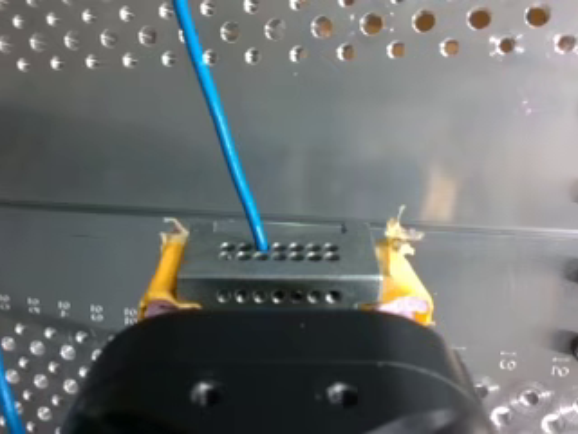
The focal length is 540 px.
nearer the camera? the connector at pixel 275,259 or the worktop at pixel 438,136 The connector, it seems.
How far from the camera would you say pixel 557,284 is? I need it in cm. 22.0 centimetres or so.
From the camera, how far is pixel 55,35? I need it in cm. Its depth is about 25.8 centimetres.
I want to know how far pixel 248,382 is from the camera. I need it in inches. Around 2.9 inches.
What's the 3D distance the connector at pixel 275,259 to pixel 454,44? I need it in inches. It's about 5.5 inches.
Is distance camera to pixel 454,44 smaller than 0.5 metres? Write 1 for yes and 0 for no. 1
